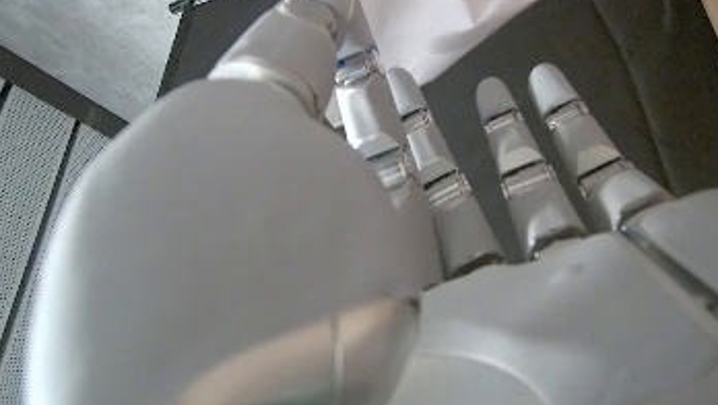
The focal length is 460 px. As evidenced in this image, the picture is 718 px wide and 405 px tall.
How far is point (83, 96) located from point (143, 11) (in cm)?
46.9

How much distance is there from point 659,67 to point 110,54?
1.387m

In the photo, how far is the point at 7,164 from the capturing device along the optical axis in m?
1.311

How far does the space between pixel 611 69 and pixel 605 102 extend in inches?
1.68

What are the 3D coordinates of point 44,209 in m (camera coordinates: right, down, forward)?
(-0.835, 0.008, 1.372)

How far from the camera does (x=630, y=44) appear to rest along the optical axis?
0.487 metres

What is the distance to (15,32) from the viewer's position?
4.275ft

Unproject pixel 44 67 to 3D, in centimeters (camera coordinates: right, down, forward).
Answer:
(-89.3, -36.6, 142.6)

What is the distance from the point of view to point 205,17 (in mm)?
983

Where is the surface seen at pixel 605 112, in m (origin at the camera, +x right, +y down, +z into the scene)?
(0.275, -0.092, 0.474)

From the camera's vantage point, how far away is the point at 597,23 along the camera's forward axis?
517 millimetres

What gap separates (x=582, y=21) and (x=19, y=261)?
54.73 inches

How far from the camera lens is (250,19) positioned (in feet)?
2.958

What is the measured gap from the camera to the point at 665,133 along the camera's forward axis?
0.440 meters

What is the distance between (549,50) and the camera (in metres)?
0.533

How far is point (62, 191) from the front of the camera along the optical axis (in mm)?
1424
